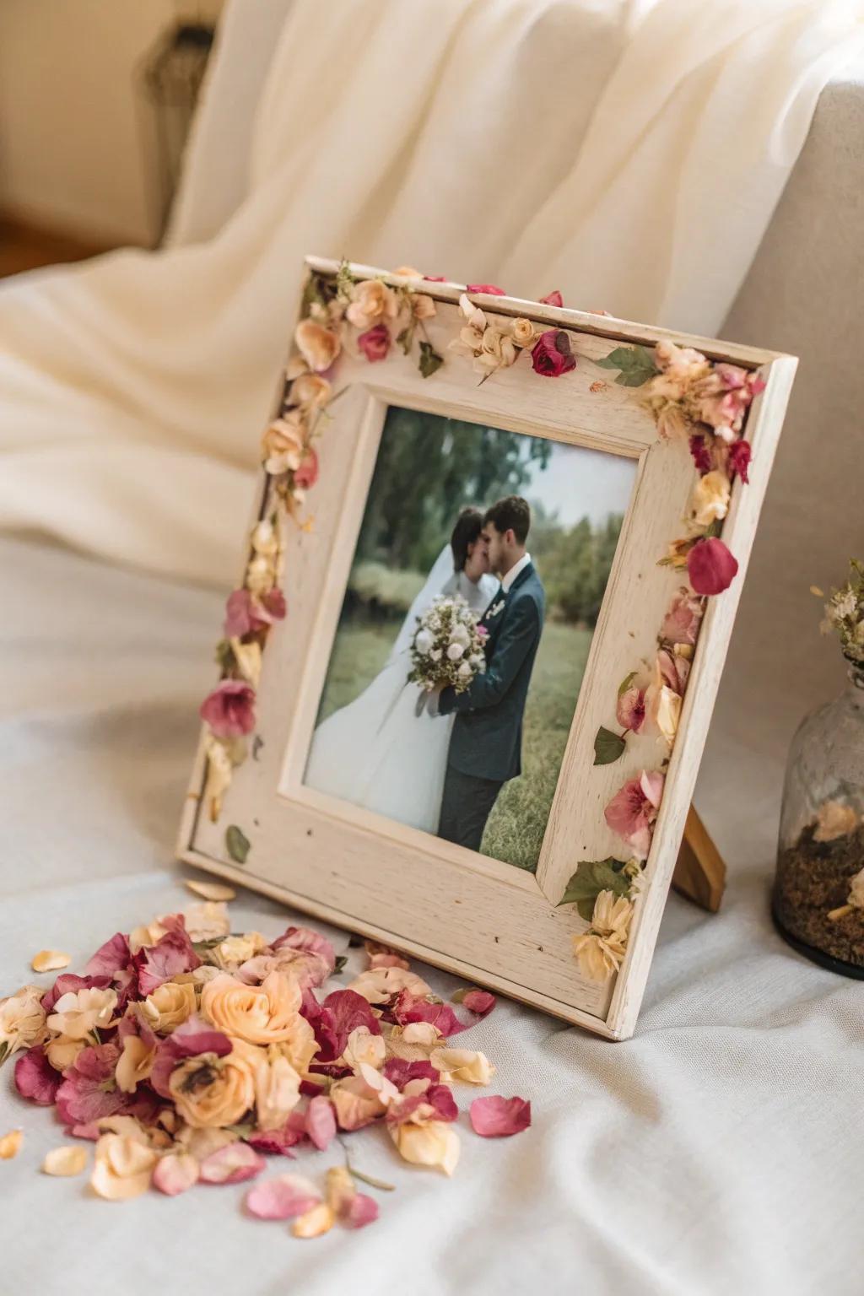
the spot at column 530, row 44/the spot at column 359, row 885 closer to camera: the spot at column 359, row 885
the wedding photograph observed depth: 71.7 cm
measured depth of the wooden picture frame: 68.1 cm
